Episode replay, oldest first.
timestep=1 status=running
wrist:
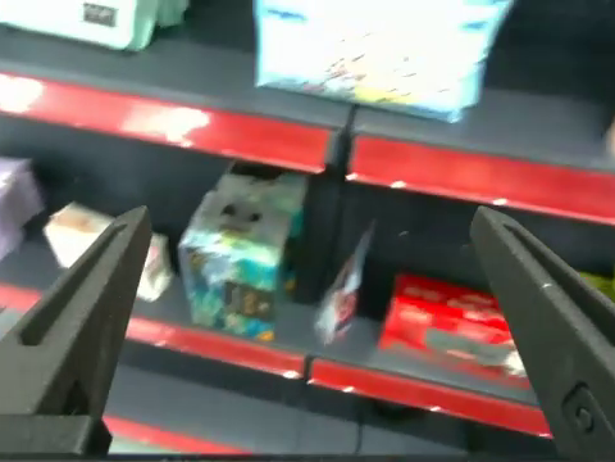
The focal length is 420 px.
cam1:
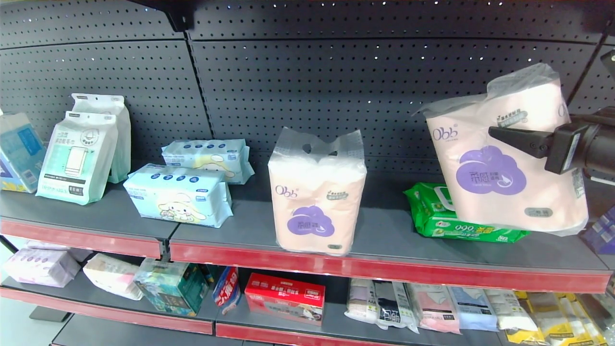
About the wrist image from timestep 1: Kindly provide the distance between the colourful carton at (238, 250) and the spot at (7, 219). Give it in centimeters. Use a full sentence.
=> The distance from the colourful carton at (238, 250) to the spot at (7, 219) is 53.1cm.
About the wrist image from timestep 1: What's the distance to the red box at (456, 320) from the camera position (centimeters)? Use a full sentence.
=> The camera sees the red box at (456, 320) at a depth of 60.7cm.
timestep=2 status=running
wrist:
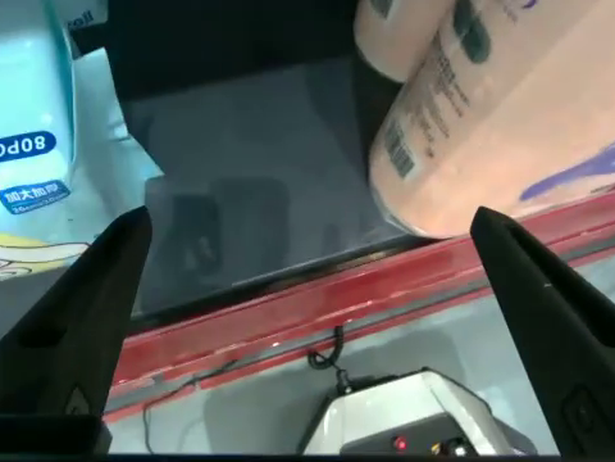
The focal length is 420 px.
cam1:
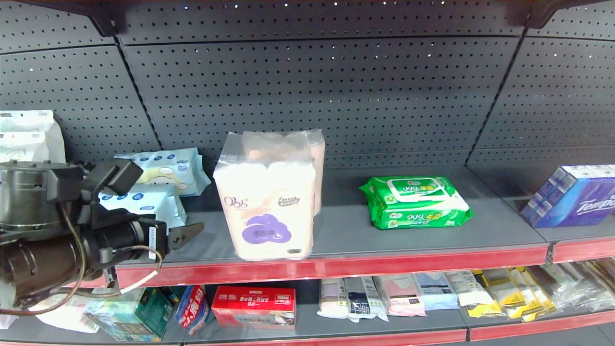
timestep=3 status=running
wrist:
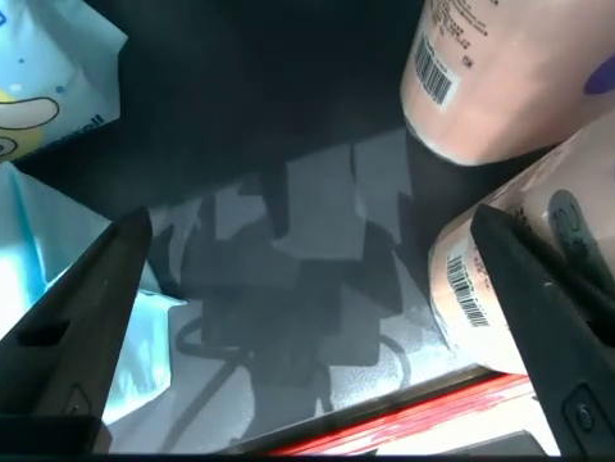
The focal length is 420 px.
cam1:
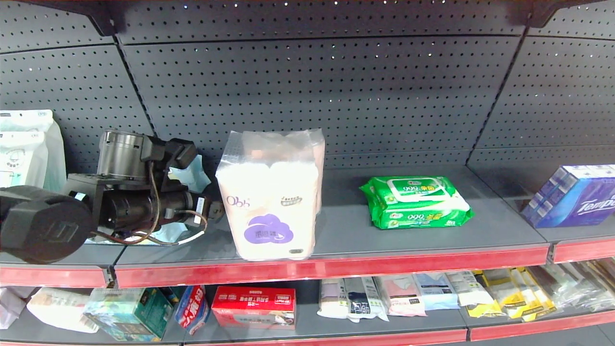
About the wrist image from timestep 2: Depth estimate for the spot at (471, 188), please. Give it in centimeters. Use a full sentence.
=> The z-distance from the camera to the spot at (471, 188) is 20.1cm.
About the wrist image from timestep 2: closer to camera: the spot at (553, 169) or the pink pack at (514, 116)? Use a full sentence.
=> Between the spot at (553, 169) and the pink pack at (514, 116), the one closer to the camera is the pink pack at (514, 116).
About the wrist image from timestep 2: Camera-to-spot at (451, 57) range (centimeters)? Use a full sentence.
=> The spot at (451, 57) has a depth from the camera of 15.6cm.
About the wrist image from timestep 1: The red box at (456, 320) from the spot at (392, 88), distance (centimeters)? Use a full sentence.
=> Measured in 3D, the distance from the red box at (456, 320) to the spot at (392, 88) is 35.8cm.
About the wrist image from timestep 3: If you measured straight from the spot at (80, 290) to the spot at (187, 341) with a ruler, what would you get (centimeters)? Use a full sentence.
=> Taking depth into account, the spot at (80, 290) and the spot at (187, 341) are 13.4cm apart.
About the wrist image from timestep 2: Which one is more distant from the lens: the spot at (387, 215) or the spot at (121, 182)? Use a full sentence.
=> Between the spot at (121, 182) and the spot at (387, 215), the one that lies farther from the camera is the spot at (387, 215).
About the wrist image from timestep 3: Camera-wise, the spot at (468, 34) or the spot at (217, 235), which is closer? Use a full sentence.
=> Between the spot at (468, 34) and the spot at (217, 235), the one more in the foreground is the spot at (468, 34).
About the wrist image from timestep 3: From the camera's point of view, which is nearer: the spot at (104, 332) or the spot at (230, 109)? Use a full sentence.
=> Of the spot at (104, 332) and the spot at (230, 109), the lower depth value goes to the spot at (104, 332).
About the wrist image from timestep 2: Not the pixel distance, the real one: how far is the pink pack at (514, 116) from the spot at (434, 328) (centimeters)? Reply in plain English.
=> Straight-line distance, the pink pack at (514, 116) to the spot at (434, 328): 111.7cm.
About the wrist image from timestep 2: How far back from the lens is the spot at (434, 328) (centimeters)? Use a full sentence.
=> Looking through the camera, the spot at (434, 328) is about 118.9cm away.
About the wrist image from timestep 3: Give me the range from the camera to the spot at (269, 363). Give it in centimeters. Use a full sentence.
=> The estimated depth of the spot at (269, 363) from the camera is 21.2cm.
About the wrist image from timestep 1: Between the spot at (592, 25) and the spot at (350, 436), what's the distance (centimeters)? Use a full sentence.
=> Going straight from the spot at (592, 25) to the spot at (350, 436) covers 88.3cm.
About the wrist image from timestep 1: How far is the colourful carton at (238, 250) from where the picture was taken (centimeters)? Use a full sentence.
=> Looking through the camera, the colourful carton at (238, 250) is about 54.7cm away.
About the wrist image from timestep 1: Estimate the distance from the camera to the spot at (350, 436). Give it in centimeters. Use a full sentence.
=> Measured from the camera, the spot at (350, 436) is 96.8cm away.
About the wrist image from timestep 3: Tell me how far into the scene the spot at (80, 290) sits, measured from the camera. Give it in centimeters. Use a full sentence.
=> Measured from the camera, the spot at (80, 290) is 9.0cm away.
